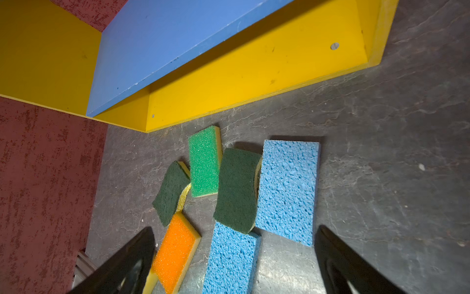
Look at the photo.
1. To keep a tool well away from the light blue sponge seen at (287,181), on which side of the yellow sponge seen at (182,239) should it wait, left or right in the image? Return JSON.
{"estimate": "left"}
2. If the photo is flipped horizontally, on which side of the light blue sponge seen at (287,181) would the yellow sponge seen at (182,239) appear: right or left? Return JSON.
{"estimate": "right"}
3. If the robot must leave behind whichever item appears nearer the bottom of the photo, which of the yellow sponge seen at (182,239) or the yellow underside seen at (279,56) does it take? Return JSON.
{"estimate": "the yellow underside"}
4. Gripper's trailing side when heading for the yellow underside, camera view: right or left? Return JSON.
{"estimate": "left"}
